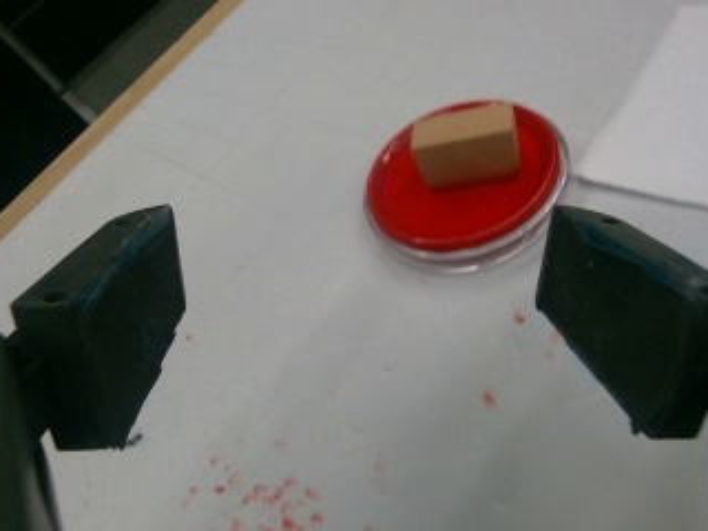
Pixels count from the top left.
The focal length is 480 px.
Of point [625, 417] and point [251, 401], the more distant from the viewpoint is point [251, 401].
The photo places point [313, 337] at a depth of 19.1 cm.
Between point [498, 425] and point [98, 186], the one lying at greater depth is point [98, 186].
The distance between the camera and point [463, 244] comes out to 17.1 cm.
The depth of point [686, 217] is 15.9 cm.
